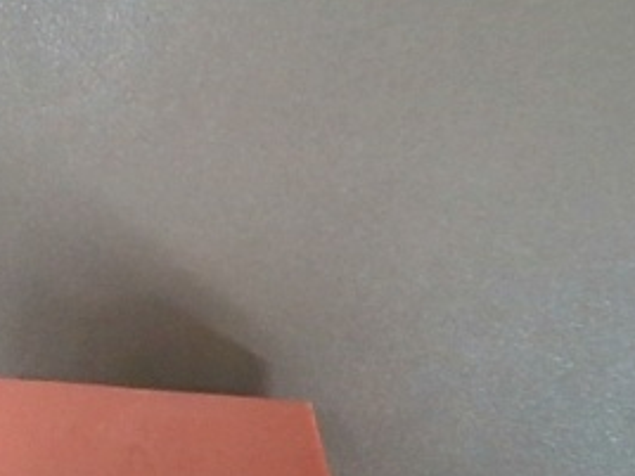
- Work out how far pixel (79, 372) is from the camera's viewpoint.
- It's about 18.2 centimeters away.
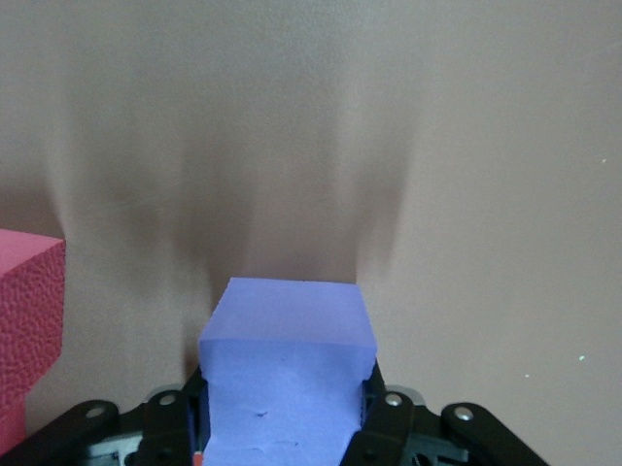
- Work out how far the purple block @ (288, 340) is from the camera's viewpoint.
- It's about 12.1 centimeters away.
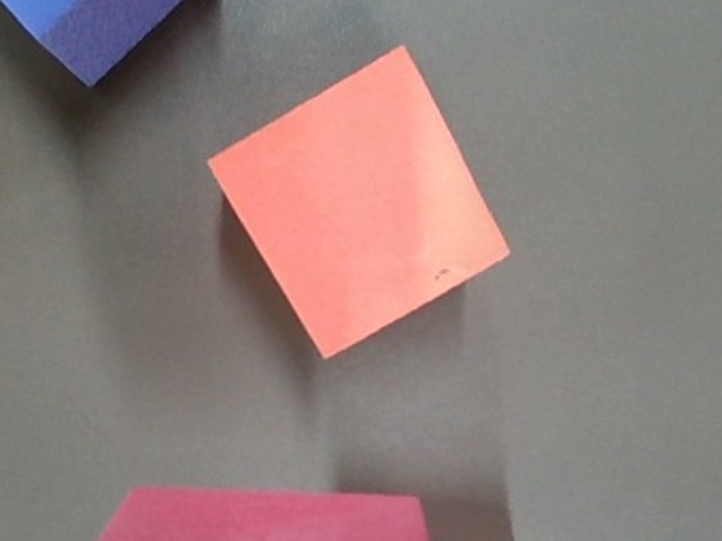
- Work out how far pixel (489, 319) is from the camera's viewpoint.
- It's about 28.8 centimeters away.
